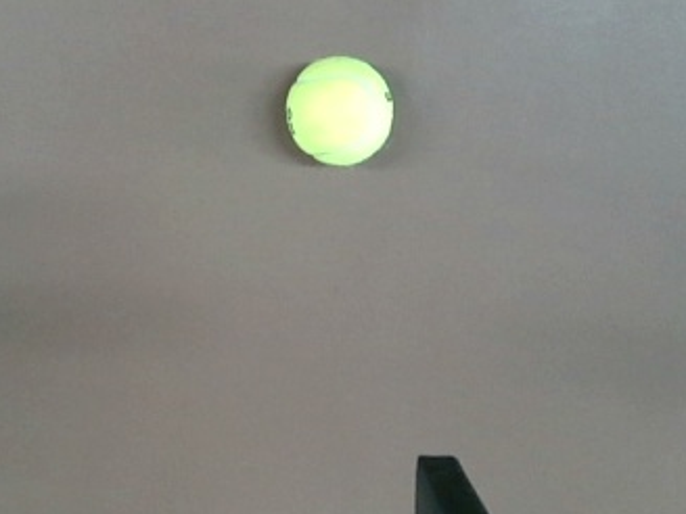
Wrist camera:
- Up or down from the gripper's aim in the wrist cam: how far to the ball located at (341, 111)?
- up: 70 mm
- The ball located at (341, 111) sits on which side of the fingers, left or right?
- right
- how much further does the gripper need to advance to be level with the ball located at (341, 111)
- 340 mm
